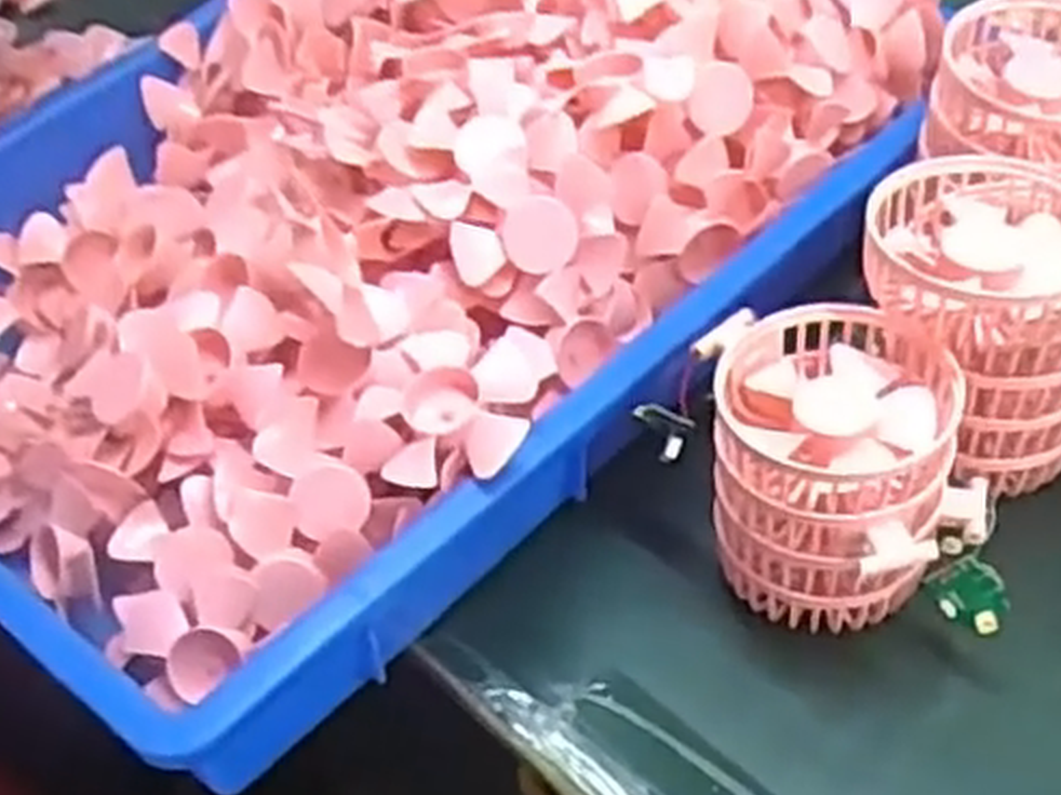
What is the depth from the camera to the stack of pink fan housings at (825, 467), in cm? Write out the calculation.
Edge pixels: (843, 302), (843, 633)
Real size across the line of sight ≈ 13.3 cm
Size in pixels = 633 - 302 = 331 px
Focal length ≈ 1270 px
Distance from the camera = focal length * real size / size in pixels = 1270 * 13.3 / 331 = 51.0 cm
